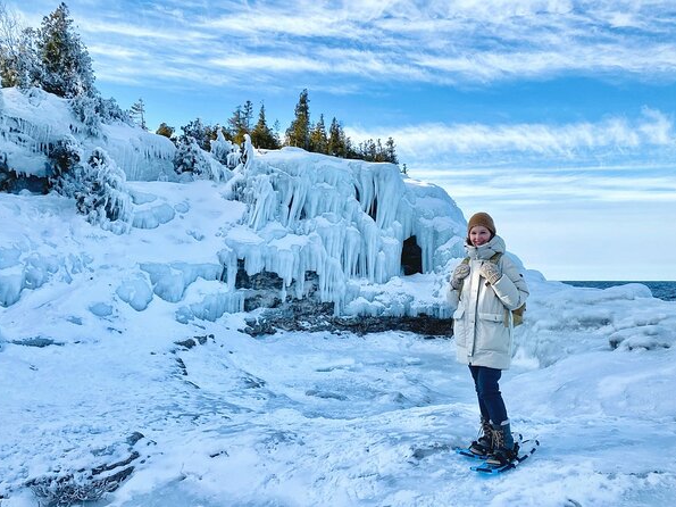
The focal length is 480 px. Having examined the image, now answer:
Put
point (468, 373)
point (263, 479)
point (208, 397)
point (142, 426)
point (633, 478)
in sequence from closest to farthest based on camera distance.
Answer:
1. point (633, 478)
2. point (263, 479)
3. point (142, 426)
4. point (208, 397)
5. point (468, 373)

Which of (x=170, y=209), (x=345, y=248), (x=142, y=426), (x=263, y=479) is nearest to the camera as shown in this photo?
(x=263, y=479)

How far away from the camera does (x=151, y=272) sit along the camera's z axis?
43.1 ft

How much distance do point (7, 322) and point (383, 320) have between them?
12.6 meters

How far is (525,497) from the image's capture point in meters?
3.39

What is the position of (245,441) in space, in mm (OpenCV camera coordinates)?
(-1035, 2117, 5428)

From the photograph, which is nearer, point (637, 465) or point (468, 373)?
point (637, 465)

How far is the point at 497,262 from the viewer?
4130 millimetres

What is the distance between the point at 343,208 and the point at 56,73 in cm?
1432

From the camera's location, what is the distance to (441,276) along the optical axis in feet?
65.6

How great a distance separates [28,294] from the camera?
34.5 feet

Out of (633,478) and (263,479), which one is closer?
(633,478)

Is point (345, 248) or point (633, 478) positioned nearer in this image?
point (633, 478)

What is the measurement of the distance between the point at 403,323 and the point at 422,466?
1519 cm

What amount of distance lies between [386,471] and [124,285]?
32.0ft

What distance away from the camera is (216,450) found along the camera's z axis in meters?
5.27

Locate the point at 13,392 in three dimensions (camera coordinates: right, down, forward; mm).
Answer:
(-4708, 2018, 7045)

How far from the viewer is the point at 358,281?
19.4 m

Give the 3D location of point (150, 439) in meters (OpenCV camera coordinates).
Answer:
(-2.27, 2.25, 5.87)

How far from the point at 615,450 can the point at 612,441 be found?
39 centimetres

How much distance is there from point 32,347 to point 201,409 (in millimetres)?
3775

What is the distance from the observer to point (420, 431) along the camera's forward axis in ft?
16.6

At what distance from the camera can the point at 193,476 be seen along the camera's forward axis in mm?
4822
